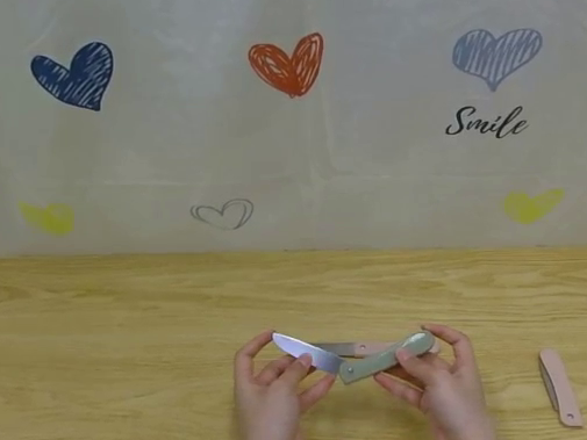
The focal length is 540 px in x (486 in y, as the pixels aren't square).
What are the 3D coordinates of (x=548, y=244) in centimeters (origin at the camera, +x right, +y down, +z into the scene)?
(37.3, 3.9, 77.1)

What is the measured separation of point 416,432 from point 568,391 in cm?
17.4

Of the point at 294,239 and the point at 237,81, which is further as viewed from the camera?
the point at 294,239

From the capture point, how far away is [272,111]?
57.2 centimetres

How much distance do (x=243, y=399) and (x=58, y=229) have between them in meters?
0.421

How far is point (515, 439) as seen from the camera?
0.549 metres

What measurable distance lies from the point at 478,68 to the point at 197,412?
501 mm

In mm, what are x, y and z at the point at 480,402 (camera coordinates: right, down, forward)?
(159, 172, 454)

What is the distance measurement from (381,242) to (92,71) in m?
0.444

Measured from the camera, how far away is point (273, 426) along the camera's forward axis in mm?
438

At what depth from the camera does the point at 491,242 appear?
770 millimetres

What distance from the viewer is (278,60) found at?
52.2cm

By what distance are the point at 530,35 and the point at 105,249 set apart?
2.066 ft

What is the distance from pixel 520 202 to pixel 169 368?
497 millimetres

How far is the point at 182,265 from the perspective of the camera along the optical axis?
2.555 ft

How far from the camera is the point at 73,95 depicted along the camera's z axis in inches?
22.10

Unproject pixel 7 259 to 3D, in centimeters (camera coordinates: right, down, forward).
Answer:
(-41.3, 6.3, 80.5)

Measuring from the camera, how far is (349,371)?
1.704 ft

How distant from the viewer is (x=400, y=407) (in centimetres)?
58.9
